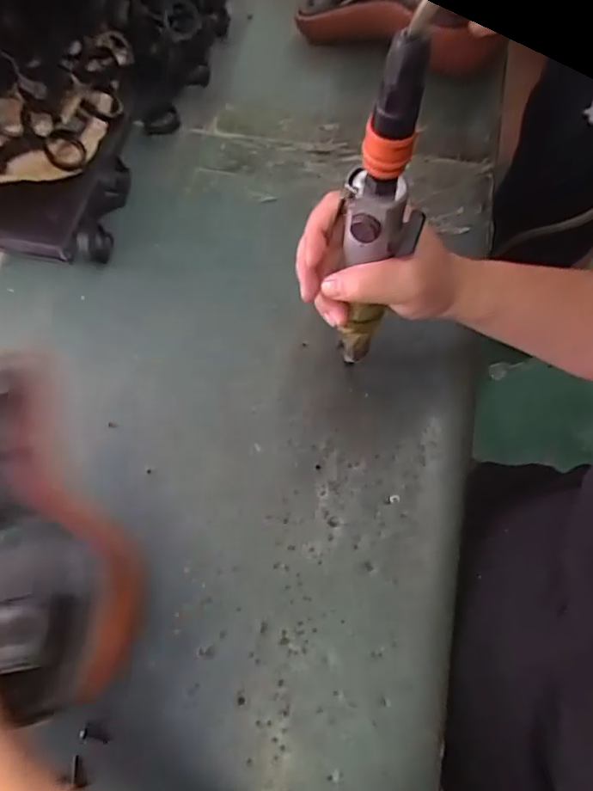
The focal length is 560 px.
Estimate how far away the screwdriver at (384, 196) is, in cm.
38.4
